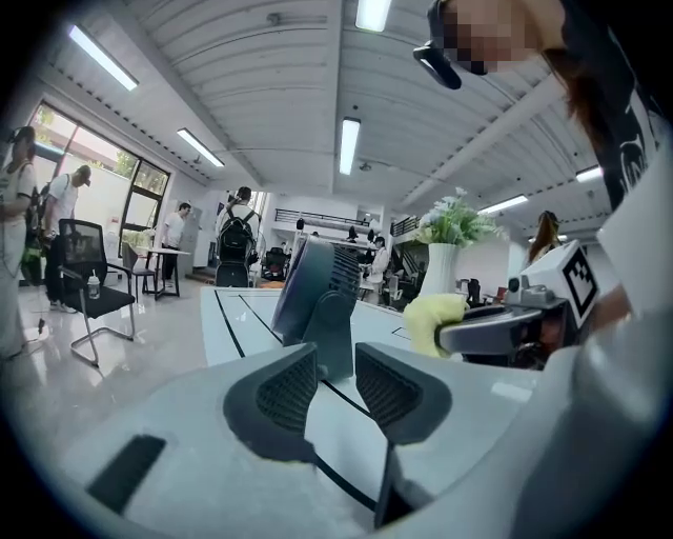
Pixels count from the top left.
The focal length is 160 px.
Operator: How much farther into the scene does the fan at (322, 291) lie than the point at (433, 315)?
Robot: around 0.03 m
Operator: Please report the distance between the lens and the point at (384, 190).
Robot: around 3.61 m
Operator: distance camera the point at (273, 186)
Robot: around 3.85 m
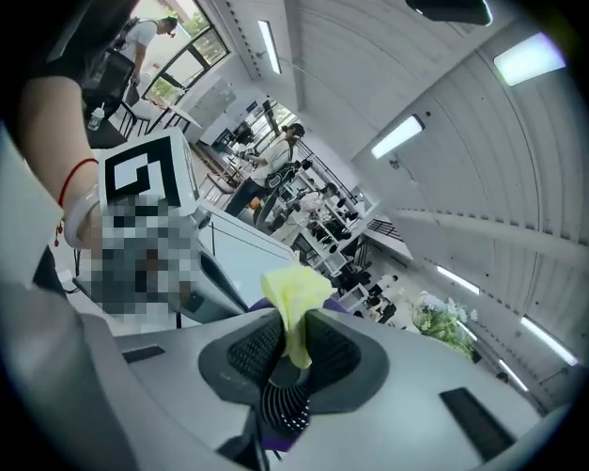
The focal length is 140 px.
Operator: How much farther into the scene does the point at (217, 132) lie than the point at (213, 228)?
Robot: around 3.01 m
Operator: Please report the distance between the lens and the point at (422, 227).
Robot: around 2.79 m
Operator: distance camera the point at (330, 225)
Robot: around 3.30 m
